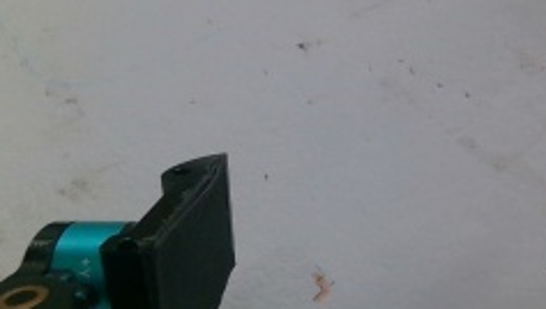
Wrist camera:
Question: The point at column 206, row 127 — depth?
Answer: The camera is 23.0 cm from the point at column 206, row 127.

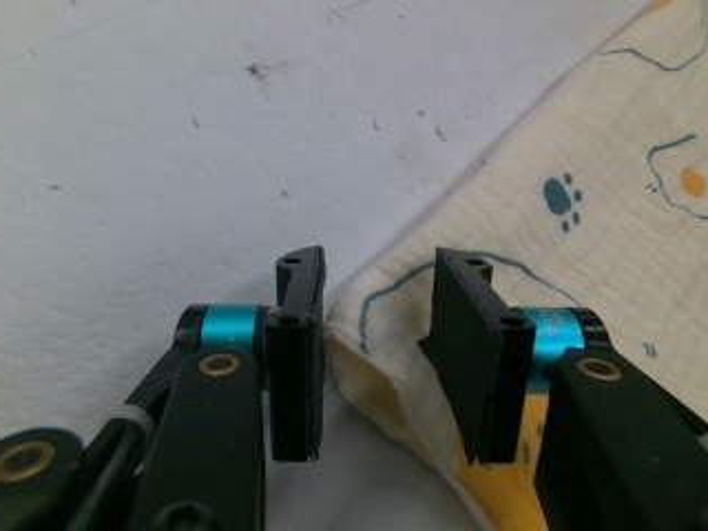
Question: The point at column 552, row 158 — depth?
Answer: The camera is 15.5 cm from the point at column 552, row 158.

